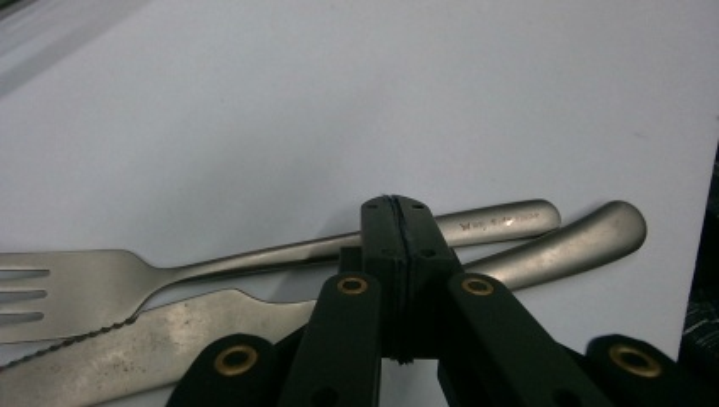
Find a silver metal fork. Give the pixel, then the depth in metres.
(256,262), 0.112 meters
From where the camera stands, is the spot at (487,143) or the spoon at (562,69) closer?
No spoon visible
